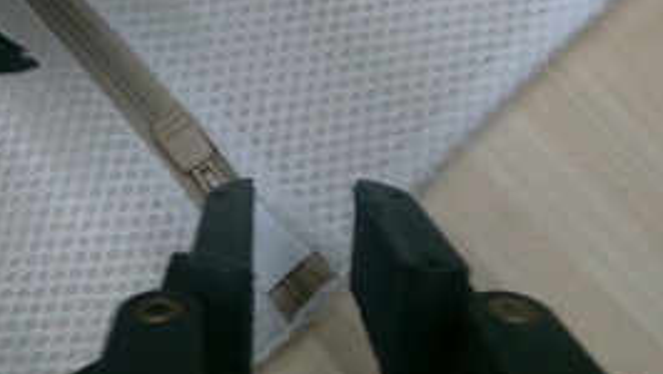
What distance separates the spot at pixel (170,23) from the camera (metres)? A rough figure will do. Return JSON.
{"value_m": 0.15}

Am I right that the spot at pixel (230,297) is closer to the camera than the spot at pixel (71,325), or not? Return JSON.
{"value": true}

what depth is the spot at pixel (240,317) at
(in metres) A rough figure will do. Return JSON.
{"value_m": 0.07}

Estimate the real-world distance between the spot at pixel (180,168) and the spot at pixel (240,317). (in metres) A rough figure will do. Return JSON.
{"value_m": 0.08}

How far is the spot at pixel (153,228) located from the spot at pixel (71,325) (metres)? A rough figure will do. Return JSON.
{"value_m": 0.03}

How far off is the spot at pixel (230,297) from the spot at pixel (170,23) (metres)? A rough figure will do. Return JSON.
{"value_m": 0.10}

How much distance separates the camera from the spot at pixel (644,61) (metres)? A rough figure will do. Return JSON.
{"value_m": 0.16}

